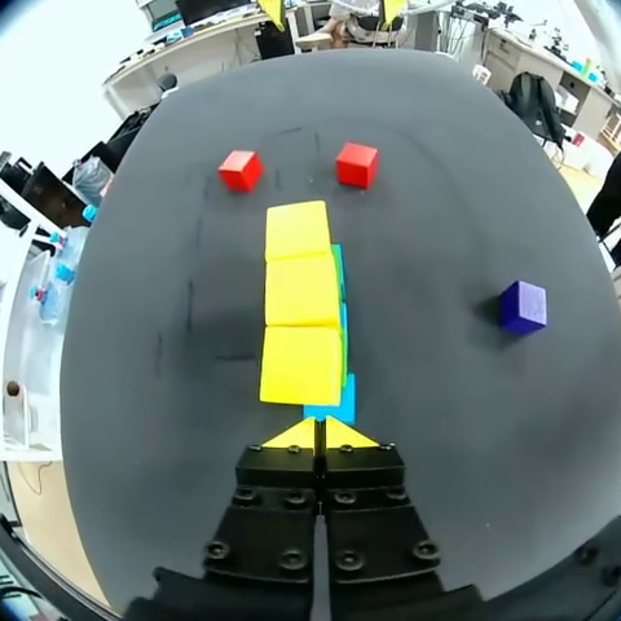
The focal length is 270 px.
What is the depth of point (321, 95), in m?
0.31
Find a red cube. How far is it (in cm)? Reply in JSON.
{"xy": [356, 162], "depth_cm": 21.1}
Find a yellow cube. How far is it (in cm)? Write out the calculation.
Position in the image: (302, 356)
Endpoints: (261, 366), (340, 366)
Apparent span = 340 - 261 = 79 px
Physical span ≈ 3.1 cm
Depth = focal length × physical span / apparent span = 270 × 3.1 / 79 = 10.6 cm
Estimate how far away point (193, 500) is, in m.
0.17
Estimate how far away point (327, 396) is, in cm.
10.1
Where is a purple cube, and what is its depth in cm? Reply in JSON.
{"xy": [523, 298], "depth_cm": 15.9}
